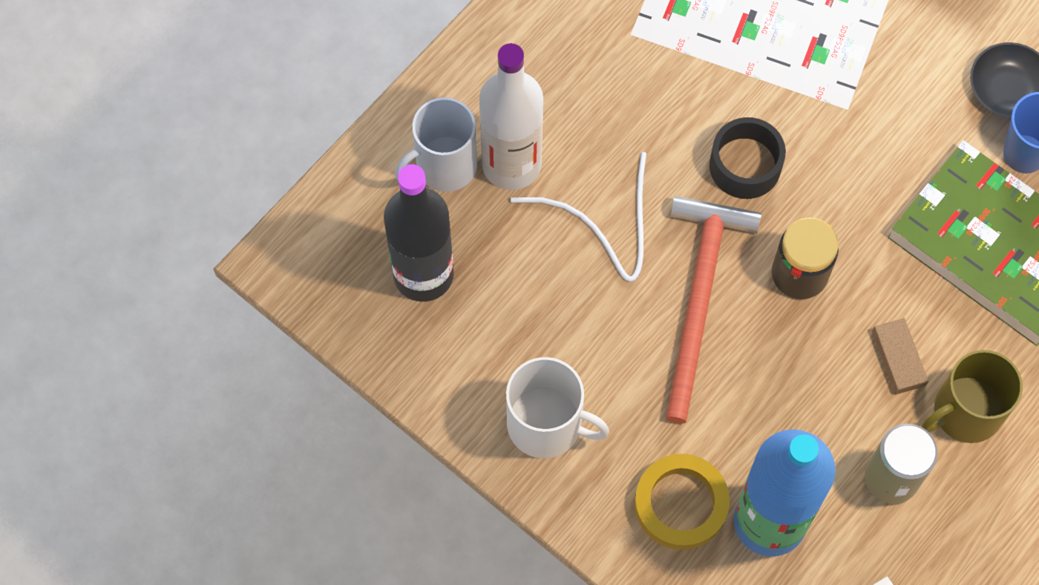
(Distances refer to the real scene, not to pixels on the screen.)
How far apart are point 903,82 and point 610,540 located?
71.6 centimetres

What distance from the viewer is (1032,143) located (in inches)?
103.48

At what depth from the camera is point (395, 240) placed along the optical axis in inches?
93.96

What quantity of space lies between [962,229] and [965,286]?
71 mm

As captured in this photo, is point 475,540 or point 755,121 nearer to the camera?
point 755,121

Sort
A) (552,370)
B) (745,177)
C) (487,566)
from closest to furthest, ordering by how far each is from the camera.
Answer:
(552,370)
(745,177)
(487,566)

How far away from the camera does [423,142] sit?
2609 millimetres

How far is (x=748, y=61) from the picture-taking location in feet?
8.769

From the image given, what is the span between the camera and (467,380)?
2.523m

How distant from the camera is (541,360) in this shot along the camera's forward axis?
2414mm

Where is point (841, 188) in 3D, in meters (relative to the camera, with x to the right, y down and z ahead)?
(0.408, -0.132, 2.611)

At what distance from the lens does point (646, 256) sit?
2579 millimetres

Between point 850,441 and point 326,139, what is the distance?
1.408 metres

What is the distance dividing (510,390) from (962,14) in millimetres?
805

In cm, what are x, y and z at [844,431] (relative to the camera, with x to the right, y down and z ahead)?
(39.4, 16.9, 250.1)

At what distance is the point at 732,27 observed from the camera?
2.690 m

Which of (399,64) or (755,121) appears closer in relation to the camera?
(755,121)
